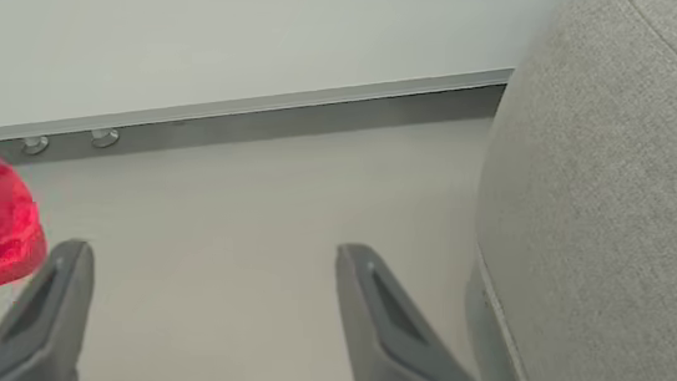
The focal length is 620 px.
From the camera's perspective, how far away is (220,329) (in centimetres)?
58.3

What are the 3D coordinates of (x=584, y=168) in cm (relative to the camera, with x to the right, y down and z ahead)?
(11.7, -1.0, 33.4)

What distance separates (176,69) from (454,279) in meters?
0.369

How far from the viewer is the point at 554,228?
35.8 centimetres

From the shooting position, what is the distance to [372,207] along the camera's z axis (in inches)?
27.35

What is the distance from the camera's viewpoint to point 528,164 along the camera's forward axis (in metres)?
0.389

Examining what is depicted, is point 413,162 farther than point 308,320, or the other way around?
point 413,162

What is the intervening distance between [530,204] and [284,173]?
39.0 cm

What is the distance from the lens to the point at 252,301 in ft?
1.983

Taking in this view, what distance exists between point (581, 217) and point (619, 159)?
0.033 meters

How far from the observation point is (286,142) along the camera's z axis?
0.777 meters

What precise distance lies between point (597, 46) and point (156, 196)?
51.1 cm

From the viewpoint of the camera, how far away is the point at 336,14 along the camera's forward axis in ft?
2.166

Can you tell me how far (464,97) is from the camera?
0.826m

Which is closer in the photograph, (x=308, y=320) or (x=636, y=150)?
(x=636, y=150)

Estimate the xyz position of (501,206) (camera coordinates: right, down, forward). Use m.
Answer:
(0.103, 0.011, 0.434)

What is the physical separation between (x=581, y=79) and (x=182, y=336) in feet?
1.325

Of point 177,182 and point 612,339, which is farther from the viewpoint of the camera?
point 177,182

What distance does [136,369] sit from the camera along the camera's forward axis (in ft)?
1.807

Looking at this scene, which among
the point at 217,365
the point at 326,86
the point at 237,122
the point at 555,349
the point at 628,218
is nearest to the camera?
the point at 628,218

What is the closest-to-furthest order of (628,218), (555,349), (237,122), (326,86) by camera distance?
1. (628,218)
2. (555,349)
3. (326,86)
4. (237,122)

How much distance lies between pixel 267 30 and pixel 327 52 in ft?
0.235

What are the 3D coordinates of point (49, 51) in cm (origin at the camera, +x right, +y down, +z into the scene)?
(-31.9, -15.7, 64.1)
